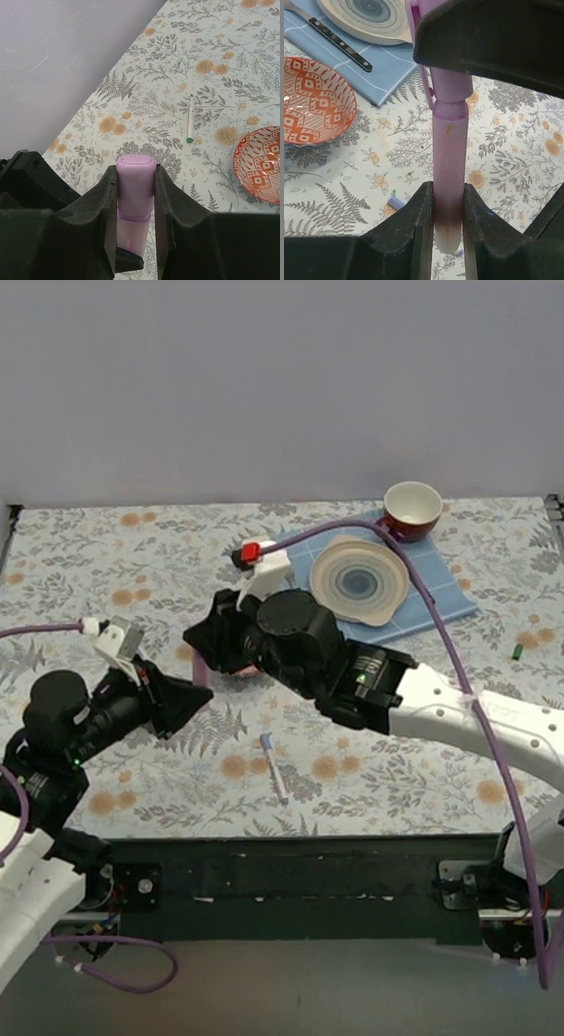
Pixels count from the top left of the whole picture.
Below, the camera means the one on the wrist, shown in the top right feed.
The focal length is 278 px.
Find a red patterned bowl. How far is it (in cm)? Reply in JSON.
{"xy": [296, 99], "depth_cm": 35.0}
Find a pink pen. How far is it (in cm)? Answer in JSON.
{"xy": [448, 160], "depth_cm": 11.0}
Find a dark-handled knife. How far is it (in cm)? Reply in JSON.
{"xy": [340, 43], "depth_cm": 42.2}
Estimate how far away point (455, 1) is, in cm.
7.6
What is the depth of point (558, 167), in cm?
55.6
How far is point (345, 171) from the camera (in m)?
0.35
